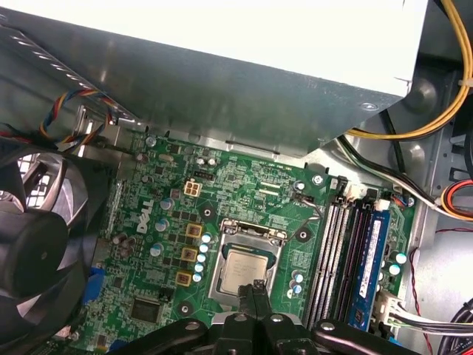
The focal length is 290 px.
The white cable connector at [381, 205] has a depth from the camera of 0.20m.
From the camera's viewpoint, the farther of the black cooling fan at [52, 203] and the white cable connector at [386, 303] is the white cable connector.
